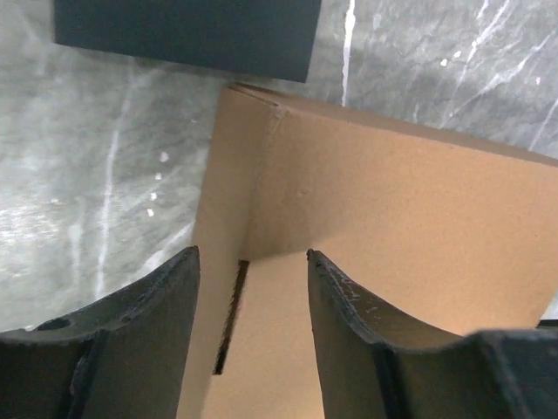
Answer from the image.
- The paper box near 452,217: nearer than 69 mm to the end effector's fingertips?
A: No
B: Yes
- A
